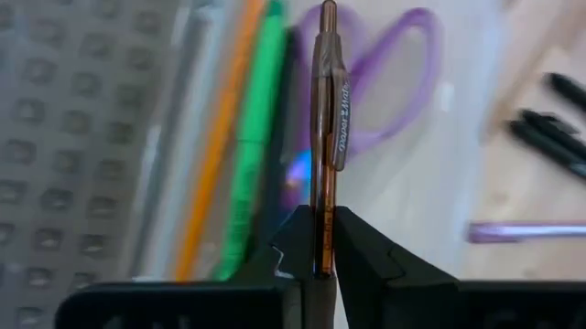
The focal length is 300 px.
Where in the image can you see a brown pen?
(322, 137)

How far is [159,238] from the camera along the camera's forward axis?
13.7 centimetres

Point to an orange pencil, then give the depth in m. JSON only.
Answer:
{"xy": [215, 155], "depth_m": 0.142}

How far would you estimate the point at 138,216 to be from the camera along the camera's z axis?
5.30 inches

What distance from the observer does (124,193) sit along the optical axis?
13.3 centimetres

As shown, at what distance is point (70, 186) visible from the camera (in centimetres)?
12.6

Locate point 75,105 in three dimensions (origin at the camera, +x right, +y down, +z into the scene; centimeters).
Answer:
(-9.5, -2.7, 12.6)

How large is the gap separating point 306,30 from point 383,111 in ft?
0.207

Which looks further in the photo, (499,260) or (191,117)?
(499,260)

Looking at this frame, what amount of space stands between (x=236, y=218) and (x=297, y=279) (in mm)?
85

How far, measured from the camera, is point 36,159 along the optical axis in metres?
0.123

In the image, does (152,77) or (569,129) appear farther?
(569,129)

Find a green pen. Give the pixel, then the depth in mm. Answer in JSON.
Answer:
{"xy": [248, 155], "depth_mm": 140}

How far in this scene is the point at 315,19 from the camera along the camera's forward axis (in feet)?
0.514

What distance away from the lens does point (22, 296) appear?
4.82 inches

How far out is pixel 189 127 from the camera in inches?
5.49

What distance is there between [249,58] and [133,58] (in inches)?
2.04

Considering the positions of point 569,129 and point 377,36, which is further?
point 569,129

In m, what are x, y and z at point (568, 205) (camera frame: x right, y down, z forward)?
(0.208, 0.028, 0.224)

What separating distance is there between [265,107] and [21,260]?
0.122 meters
